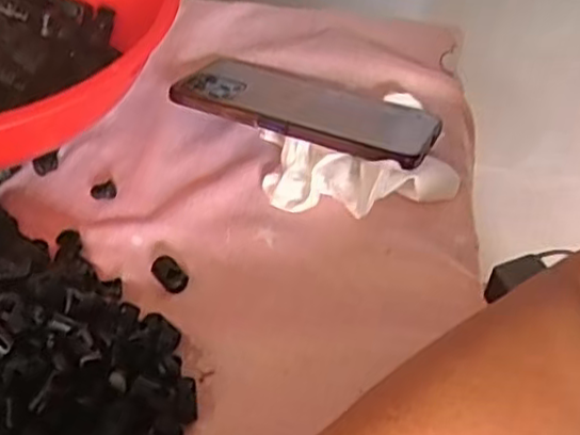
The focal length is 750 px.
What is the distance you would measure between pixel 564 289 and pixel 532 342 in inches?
1.31

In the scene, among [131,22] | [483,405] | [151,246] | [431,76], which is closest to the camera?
[483,405]

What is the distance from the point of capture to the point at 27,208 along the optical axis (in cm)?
43.2

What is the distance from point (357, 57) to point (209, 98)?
13.1cm

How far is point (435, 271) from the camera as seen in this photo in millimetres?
410

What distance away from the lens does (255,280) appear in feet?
1.317

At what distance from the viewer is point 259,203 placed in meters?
0.442

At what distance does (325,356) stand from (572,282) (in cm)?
12.0

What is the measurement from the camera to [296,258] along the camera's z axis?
1.354 ft

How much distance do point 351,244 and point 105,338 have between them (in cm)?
14.4

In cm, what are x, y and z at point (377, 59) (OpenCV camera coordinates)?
(6.3, -11.4, 54.5)

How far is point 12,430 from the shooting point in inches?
12.47

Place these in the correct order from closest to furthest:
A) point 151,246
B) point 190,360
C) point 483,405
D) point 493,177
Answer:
point 483,405 < point 190,360 < point 151,246 < point 493,177

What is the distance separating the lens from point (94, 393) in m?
0.329

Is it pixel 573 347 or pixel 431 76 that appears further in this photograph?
pixel 431 76

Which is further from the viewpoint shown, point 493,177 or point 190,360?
point 493,177

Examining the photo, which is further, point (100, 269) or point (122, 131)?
point (122, 131)

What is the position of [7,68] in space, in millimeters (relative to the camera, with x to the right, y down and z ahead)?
(-161, -85, 427)

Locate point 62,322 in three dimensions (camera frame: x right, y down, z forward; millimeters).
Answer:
(-105, 49, 345)

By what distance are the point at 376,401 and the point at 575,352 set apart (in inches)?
3.23

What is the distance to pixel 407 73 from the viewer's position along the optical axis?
1.754 ft

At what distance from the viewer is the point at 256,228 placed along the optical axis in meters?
0.427

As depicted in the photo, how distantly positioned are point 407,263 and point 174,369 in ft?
0.457
